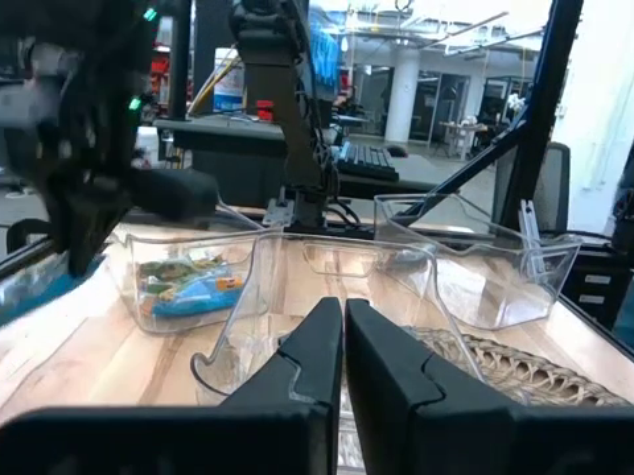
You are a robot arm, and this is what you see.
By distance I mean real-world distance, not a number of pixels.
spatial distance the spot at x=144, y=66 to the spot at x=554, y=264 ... 56.5 centimeters
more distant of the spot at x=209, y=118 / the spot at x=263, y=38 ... the spot at x=209, y=118
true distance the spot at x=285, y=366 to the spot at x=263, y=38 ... 54.9 centimeters
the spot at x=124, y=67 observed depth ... 27.8 centimeters
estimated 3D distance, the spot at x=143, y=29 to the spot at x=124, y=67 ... 2.8 centimeters
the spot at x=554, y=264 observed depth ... 59.9 centimeters
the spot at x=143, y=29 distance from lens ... 27.8 centimeters
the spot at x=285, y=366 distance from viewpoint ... 6.9 centimeters
